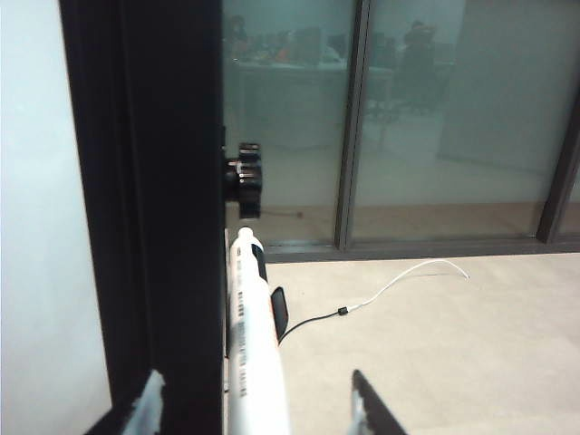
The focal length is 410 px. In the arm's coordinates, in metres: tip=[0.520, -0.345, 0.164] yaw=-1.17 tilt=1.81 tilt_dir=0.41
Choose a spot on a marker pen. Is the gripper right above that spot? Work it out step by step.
Marker pen: at (251, 344)
Spot straight below the gripper: (255, 409)
Offset right in the picture ≈ -0.004 m
Offset up in the picture ≈ 0.022 m
Picture right, in the arm's axes = (cos(yaw), sin(yaw)) = (cos(-1.17), sin(-1.17)) = (0.390, -0.921)
Picture up, in the arm's axes = (-sin(yaw), cos(yaw)) = (0.921, 0.390)
Move = offset right × picture right + offset up × picture up = -0.004 × (0.390, -0.921) + 0.022 × (0.921, 0.390) = (0.019, 0.012) m
Target = tip + move = (0.520, -0.345) + (0.019, 0.012) = (0.539, -0.333) m
Distance to move = √(0.019² + 0.012²) = 0.022 m
Lined up (within 0.02 m)? 0.022 ≥ 0.02, so no
